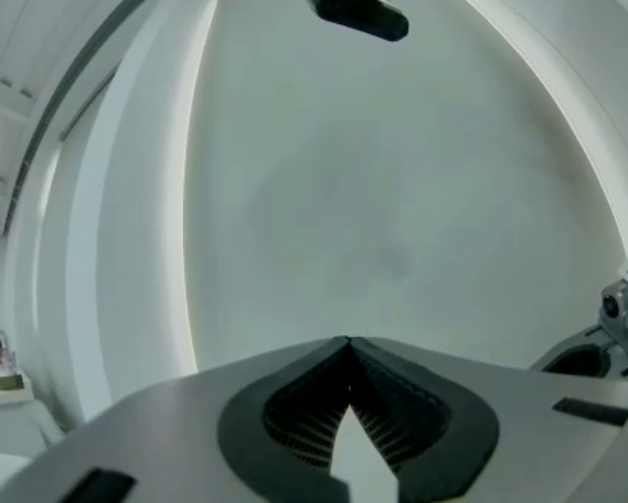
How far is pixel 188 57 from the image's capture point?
1.703ft

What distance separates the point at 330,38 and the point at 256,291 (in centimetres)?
54.9

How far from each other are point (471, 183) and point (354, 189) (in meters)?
0.171

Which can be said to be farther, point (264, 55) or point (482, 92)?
point (264, 55)

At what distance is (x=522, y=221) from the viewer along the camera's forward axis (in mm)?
232

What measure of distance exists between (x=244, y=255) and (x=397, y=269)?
254 mm

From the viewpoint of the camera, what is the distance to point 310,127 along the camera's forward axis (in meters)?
0.374

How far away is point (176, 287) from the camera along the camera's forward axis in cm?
42.5

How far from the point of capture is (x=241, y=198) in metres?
0.414

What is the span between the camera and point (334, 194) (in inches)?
13.55

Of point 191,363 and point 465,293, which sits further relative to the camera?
point 191,363

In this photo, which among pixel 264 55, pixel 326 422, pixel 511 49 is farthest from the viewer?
pixel 264 55

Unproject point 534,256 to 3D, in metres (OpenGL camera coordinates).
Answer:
(0.285, -0.014, -0.222)

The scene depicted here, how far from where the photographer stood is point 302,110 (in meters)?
0.386

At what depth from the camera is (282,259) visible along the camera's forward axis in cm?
36.9

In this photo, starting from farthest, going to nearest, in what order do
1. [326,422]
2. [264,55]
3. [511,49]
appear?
1. [264,55]
2. [511,49]
3. [326,422]

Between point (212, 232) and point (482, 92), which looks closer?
point (482, 92)

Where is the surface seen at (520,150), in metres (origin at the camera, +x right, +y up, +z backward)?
(0.297, 0.143, -0.235)

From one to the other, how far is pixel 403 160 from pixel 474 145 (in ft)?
0.366

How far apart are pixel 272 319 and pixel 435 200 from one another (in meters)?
0.305

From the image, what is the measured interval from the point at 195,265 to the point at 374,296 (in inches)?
13.55

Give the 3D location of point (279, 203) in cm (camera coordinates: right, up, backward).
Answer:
(-5.9, 8.0, -38.1)

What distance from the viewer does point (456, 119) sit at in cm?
27.6
